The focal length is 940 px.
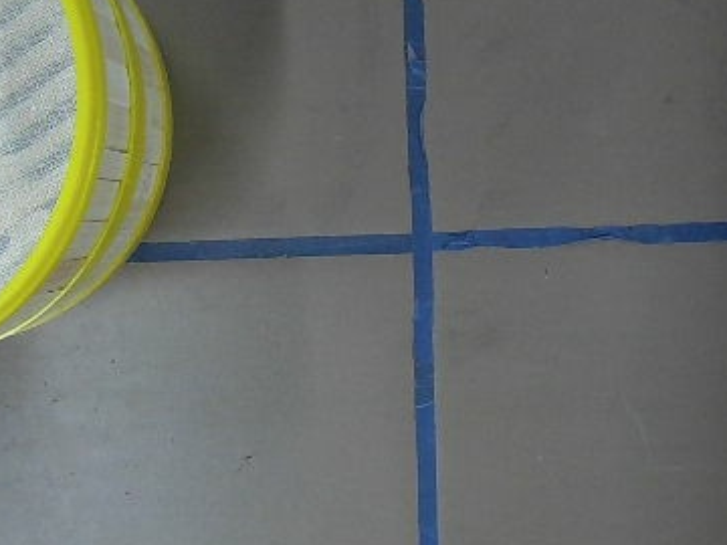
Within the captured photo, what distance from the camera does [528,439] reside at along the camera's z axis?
0.483 metres

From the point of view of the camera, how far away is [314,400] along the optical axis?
483 mm

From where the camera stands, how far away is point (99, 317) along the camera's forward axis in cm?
48.2

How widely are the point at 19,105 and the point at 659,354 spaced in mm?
323

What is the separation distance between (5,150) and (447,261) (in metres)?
0.212

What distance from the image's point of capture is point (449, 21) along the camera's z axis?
1.526 feet

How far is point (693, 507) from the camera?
0.484 m

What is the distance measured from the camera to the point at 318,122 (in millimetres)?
471

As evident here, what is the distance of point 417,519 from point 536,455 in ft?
0.233

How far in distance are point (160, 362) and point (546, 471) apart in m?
0.208

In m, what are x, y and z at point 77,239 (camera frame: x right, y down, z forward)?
(-0.112, -0.013, 0.371)

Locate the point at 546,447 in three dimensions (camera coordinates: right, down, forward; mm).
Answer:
(95, 91, 483)

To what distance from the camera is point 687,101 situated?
1.528 feet

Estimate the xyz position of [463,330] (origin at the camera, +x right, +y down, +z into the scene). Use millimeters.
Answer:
(51, 29, 478)

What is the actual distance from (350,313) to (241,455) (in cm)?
9.4

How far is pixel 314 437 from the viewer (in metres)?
0.485

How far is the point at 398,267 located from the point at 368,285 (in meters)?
0.018

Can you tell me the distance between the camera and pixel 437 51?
0.466 meters
